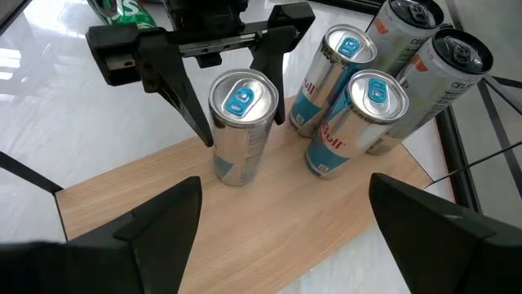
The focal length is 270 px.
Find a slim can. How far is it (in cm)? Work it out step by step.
Location: (243, 98)
Edges: (212, 119), (268, 135)
Apparent size = √((268 - 212)² + (135 - 119)²) = 58 px
Real size ≈ 4.6 cm
Depth = focal length × real size / apparent size = 270 × 4.6 / 58 = 21.4 cm
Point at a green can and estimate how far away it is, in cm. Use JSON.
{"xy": [117, 11], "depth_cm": 37.9}
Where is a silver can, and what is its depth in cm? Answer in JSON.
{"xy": [406, 21], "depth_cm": 24.5}
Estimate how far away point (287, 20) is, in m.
0.221
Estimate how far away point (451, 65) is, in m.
0.224
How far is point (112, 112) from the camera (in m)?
0.369
